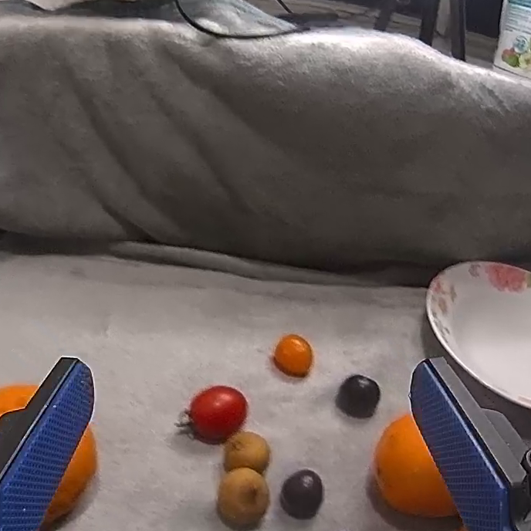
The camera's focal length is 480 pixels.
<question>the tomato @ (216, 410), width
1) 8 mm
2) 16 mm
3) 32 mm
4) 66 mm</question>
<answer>3</answer>
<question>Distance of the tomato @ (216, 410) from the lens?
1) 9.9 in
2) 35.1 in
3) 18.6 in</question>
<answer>1</answer>
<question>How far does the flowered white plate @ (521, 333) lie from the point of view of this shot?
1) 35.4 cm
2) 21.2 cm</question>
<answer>1</answer>
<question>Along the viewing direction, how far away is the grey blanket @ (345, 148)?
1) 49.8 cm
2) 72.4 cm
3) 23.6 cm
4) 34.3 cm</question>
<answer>4</answer>
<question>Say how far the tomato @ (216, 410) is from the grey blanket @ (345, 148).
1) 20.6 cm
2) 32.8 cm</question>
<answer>1</answer>
